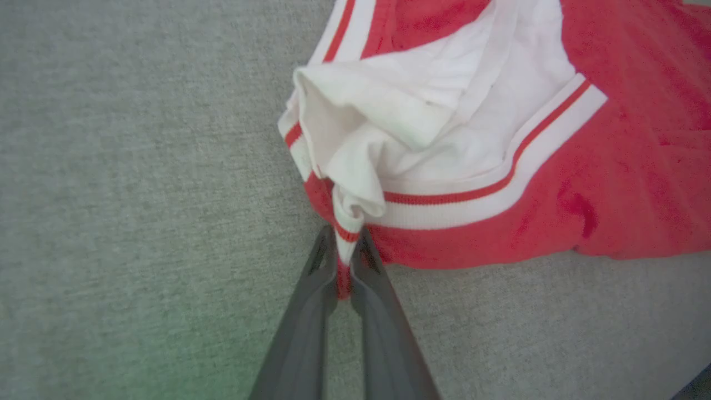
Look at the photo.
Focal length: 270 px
> From the viewpoint of this shot, is the spot at (317, 291) under 4 inches away? Write 1 for yes and 0 for no.
1
> what is distance of the spot at (506, 121) to the camera
Measure in inches. Roughly is fine.
5 inches
> Looking at this photo, what's the depth of the spot at (544, 229)? Measure in inches. Roughly is fine.
4 inches
> Let me check the distance from the spot at (235, 332) to the spot at (544, 229). Measure in inches. Roughly is fine.
5 inches
> How far into the scene is the spot at (204, 45), counting from the camera? Measure in inches. Roughly is fine.
4 inches
> How far does the spot at (165, 114) lie from the point of view of this shot? Measure in inches. Roughly is fine.
4 inches
